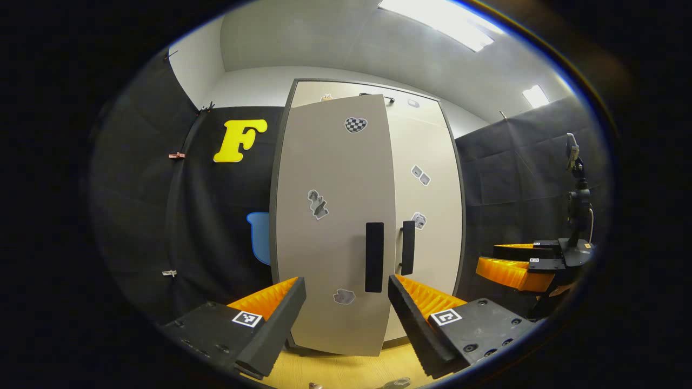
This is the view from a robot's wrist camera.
Please tell me the depth of the surface at column 257, row 185 as seen from the camera. Answer: about 839 millimetres
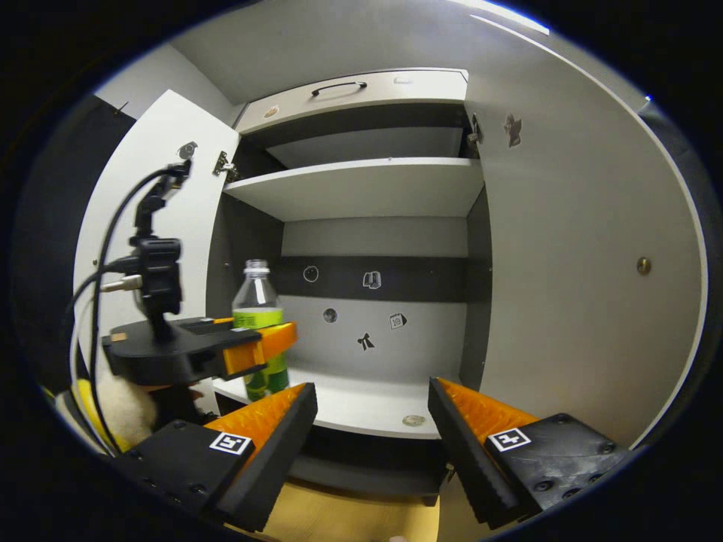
Please tell me the depth of the surface at column 435, row 345 as seen from the camera. Answer: about 500 millimetres
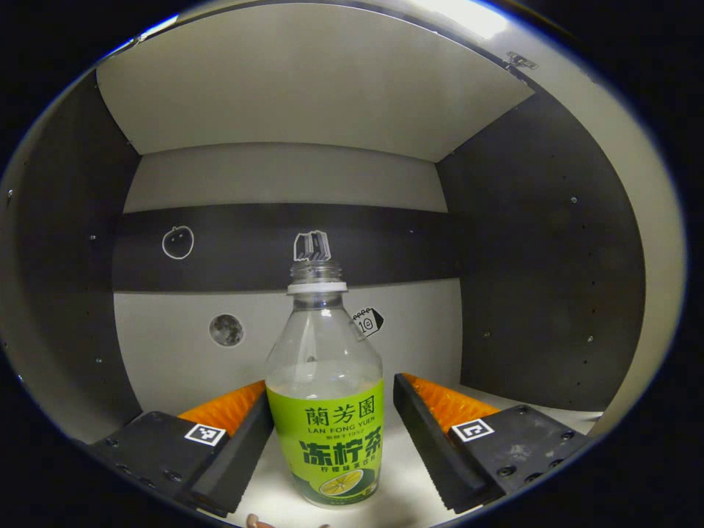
Please tell me the depth of the surface at column 153, row 235 as seen from the camera. Answer: about 205 millimetres
